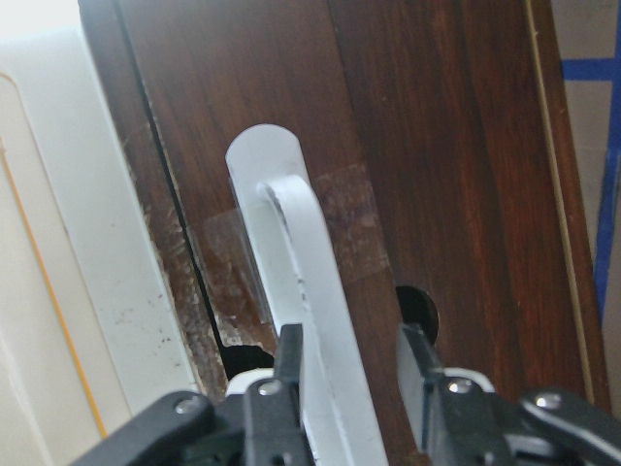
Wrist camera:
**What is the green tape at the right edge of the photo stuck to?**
The tape is blue, on a pale surface

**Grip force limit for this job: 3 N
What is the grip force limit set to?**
3 N

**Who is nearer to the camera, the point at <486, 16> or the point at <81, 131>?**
the point at <81, 131>

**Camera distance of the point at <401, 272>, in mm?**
207 mm

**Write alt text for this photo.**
A black two-fingered gripper reaches around a white handle on a dark brown wooden surface.

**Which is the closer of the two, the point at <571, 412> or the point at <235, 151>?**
the point at <571, 412>

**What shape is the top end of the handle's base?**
Rounded, like a half circle

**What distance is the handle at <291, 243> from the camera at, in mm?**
157 mm

